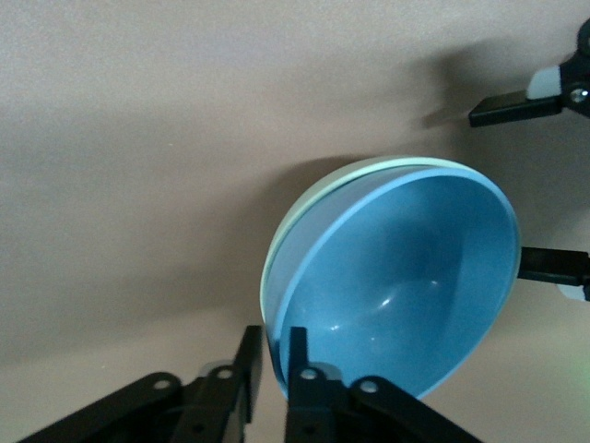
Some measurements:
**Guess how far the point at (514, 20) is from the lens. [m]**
I'd estimate 0.181 m.

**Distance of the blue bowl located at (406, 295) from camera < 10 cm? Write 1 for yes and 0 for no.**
0

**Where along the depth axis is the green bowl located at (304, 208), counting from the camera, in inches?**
Roughly 6.2 in from the viewpoint.

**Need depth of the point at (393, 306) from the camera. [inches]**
Somewhere near 8.4 in.

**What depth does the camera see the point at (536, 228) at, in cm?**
I'd say 24.1 cm.

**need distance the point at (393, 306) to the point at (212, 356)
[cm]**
My estimate is 13.0 cm.

